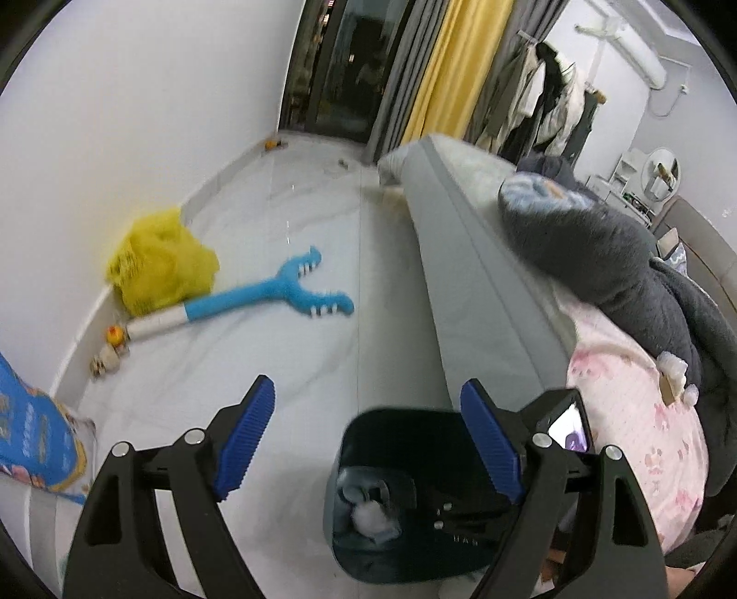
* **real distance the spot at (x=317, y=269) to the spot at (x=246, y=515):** 71.8 cm
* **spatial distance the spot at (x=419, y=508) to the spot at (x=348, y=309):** 53.6 cm
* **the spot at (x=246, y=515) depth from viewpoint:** 38.6 cm
